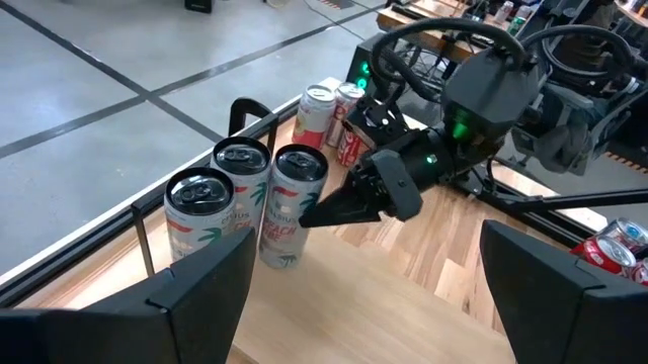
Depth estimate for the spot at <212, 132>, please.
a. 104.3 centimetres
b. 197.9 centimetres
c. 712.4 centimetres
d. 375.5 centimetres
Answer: b
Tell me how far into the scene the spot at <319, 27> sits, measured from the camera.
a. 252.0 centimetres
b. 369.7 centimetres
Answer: b
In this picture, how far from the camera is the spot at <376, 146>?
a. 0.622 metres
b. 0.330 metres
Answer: b
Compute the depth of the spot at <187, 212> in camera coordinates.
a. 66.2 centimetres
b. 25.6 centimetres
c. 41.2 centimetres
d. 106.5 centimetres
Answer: b
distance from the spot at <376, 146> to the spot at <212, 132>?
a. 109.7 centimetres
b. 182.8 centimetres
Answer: b
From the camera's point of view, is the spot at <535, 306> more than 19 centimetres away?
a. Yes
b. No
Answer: b
